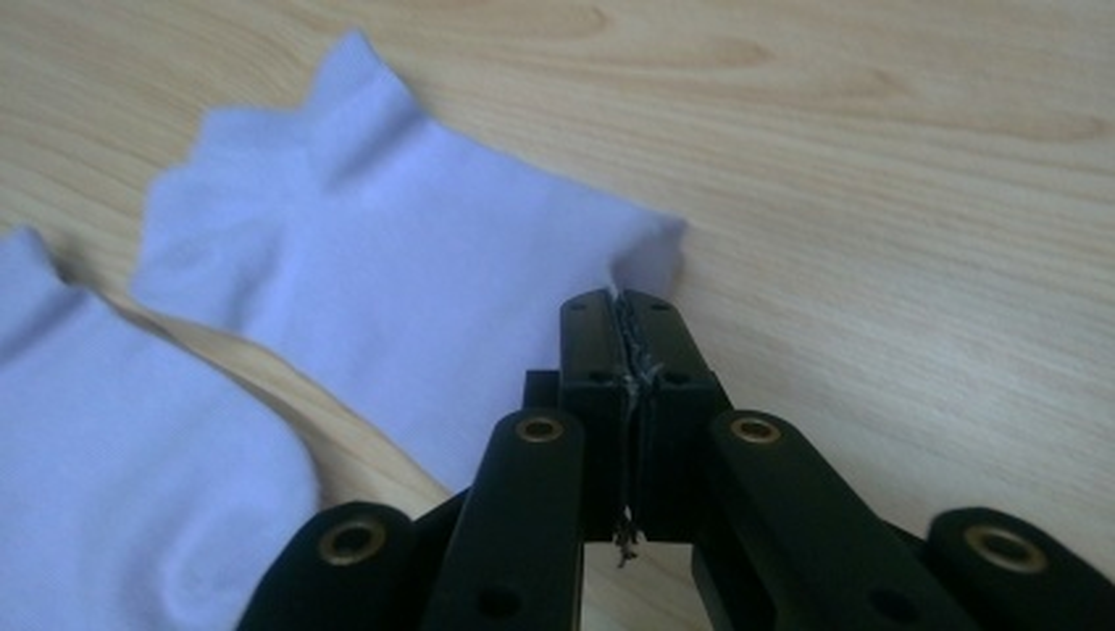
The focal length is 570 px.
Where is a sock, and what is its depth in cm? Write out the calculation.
Pixel: (361, 243)
Opposite edges: (321, 386), (469, 140)
Size in pixels = sqrt((469 - 321)**2 + (386 - 140)**2) = 287 px
Real size ~ 8.2 cm
Distance from the camera = focal length * real size / size in pixels = 570 * 8.2 / 287 = 16.3 cm
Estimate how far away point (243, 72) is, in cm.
19.6
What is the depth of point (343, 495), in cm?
14.2
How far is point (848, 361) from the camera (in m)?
0.13
